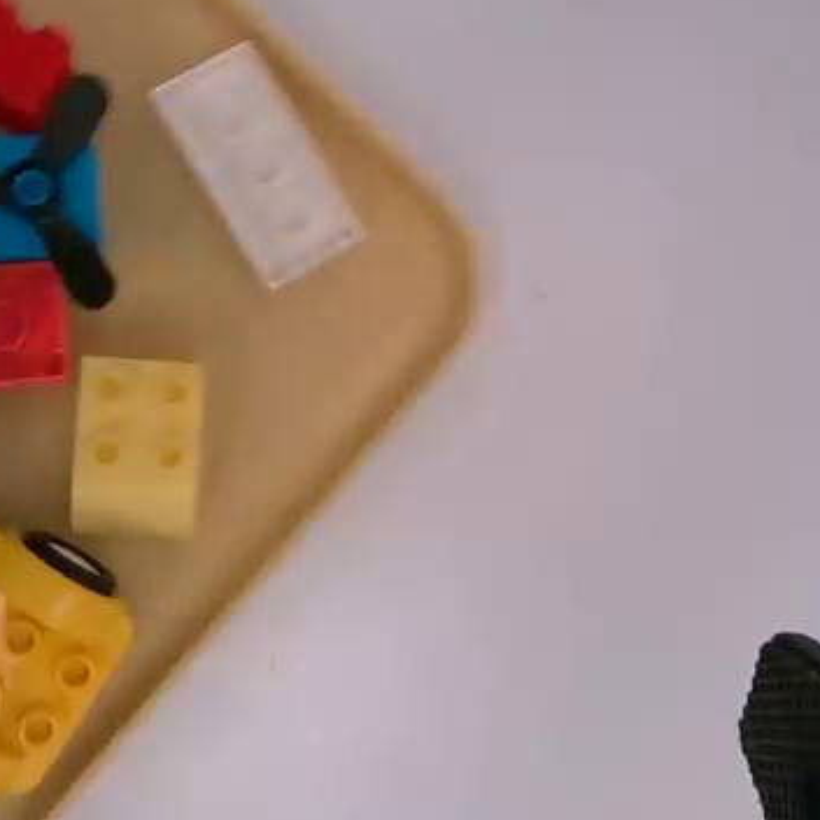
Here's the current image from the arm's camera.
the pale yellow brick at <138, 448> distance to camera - 23.5 centimeters
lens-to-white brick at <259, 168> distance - 25.3 centimeters
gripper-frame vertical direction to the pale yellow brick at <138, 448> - Down
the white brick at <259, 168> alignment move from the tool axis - Left: 1.9 centimeters / up: 1.0 centimeters
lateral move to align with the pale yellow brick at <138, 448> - Left: 4.9 centimeters
